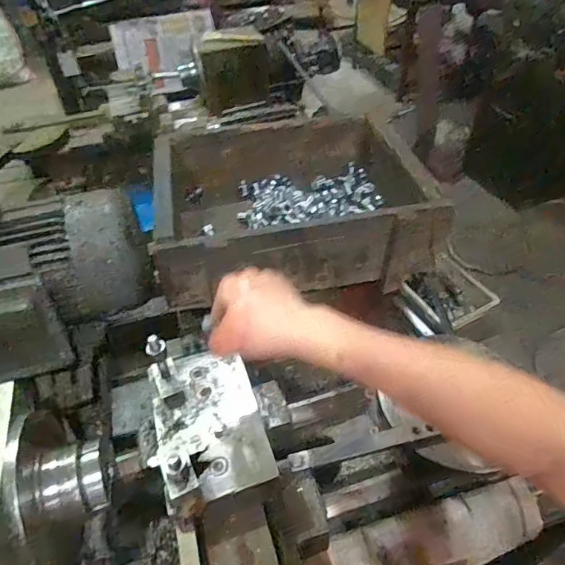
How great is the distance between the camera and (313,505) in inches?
19.42

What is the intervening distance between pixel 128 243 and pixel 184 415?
0.289 m

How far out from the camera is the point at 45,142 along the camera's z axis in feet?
4.015

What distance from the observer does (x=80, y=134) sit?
125.0 cm

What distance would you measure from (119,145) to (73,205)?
60.7 cm

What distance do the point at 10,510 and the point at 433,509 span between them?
0.484 meters

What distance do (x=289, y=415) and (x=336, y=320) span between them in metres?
0.241

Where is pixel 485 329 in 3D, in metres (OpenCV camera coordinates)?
(0.346, 0.081, 0.774)

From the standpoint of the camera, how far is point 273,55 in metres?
1.229

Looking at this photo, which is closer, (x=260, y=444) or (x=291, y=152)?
(x=260, y=444)

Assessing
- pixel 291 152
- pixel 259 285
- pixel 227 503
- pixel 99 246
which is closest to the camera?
pixel 259 285

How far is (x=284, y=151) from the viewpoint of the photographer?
89.5 centimetres

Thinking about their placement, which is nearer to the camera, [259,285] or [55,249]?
[259,285]

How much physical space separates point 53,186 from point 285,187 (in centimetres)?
80.9

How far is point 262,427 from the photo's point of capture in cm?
49.5

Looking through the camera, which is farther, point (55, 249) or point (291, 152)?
point (291, 152)

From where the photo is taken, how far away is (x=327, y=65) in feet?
4.259

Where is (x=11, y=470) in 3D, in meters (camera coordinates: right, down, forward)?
(-0.226, 0.157, 0.379)

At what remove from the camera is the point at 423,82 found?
91.1 centimetres

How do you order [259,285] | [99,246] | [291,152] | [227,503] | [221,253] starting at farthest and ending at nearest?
1. [291,152]
2. [99,246]
3. [221,253]
4. [227,503]
5. [259,285]

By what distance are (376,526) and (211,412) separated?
10.36 inches

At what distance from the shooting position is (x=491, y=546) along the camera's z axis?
58.0 centimetres

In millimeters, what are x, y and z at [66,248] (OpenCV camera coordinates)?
(-306, -48, 642)
